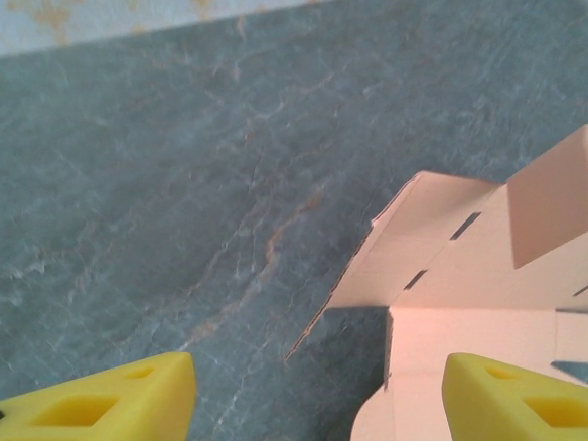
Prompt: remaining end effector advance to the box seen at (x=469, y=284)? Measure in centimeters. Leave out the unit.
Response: 13.3

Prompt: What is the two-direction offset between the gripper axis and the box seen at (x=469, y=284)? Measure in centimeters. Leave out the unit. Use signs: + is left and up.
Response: (-9.2, -6.5)

